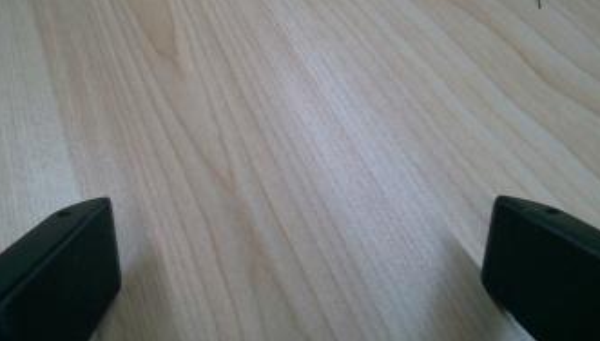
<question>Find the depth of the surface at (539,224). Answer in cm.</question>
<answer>About 7.4 cm from the camera.</answer>
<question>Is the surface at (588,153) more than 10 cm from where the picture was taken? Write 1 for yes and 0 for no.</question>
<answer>1</answer>
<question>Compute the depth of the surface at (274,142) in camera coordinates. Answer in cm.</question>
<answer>11.5 cm from the camera.</answer>
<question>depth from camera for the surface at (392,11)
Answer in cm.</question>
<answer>14.6 cm.</answer>
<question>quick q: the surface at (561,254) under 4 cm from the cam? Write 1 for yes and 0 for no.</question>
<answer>0</answer>
